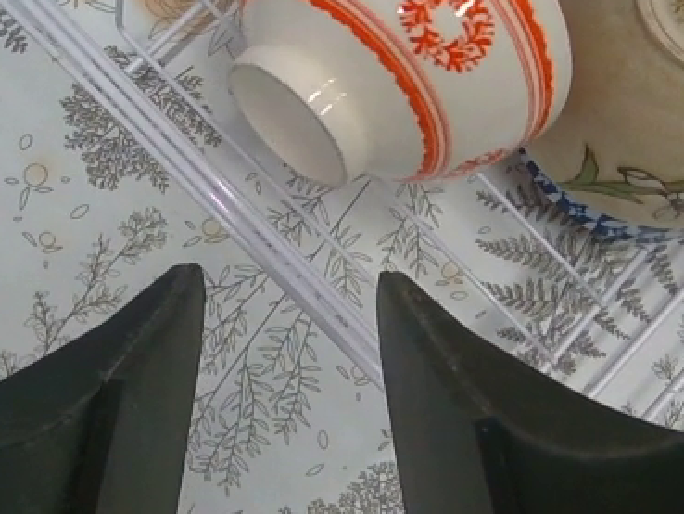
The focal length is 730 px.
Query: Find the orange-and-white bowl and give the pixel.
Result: (x=393, y=6)
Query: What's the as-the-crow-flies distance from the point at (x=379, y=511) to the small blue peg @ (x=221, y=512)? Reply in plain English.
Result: No small blue peg in view, so I can't say.
